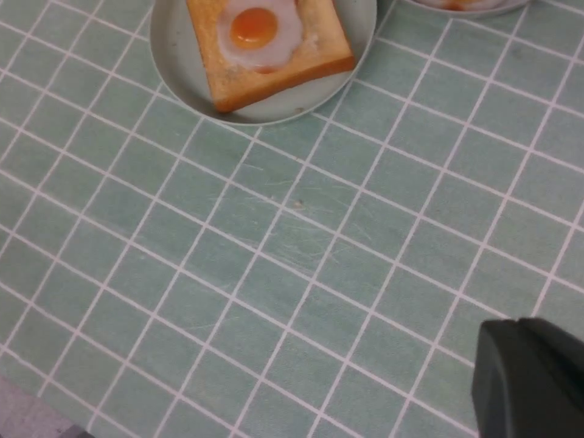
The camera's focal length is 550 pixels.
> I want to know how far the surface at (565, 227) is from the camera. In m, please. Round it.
about 0.39m
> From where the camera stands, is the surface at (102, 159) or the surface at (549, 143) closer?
the surface at (549, 143)
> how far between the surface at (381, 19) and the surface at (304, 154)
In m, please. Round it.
about 0.13m
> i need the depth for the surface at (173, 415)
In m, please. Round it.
about 0.40m
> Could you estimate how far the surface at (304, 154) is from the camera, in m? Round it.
about 0.44m
